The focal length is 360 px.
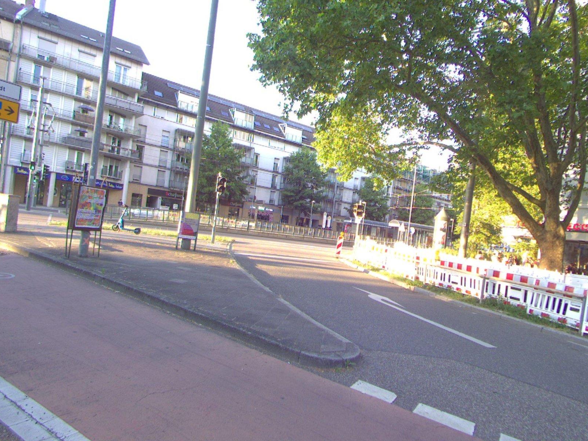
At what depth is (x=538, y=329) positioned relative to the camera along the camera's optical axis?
7.81 m

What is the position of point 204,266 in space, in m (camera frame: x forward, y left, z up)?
(9.58, 2.31, -1.17)

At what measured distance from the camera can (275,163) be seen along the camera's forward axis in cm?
6334

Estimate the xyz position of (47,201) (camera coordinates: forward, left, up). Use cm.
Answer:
(4650, 3018, 216)

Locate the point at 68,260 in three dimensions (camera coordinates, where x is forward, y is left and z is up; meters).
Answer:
(7.76, 4.63, -0.79)

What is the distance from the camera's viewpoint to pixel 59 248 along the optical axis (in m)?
9.13

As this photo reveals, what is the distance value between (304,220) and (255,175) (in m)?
13.5

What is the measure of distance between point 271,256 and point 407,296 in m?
7.47

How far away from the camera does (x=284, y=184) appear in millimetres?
62588

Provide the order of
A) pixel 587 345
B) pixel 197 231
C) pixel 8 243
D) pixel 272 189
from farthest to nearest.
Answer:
pixel 272 189, pixel 197 231, pixel 8 243, pixel 587 345

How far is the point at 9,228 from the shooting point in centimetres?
1081

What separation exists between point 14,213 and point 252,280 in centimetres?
760

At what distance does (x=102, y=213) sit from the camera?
27.9 feet

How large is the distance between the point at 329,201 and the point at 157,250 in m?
59.1

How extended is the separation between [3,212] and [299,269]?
29.2 ft

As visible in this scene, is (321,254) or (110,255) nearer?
(110,255)

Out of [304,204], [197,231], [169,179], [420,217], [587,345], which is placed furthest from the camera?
[420,217]

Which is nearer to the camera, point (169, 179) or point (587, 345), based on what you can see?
point (587, 345)

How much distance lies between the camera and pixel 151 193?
52.6 metres

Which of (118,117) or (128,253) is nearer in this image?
(128,253)

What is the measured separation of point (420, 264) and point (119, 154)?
46.3 metres

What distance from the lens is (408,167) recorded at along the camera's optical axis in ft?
75.9

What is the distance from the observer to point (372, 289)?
10.6 meters
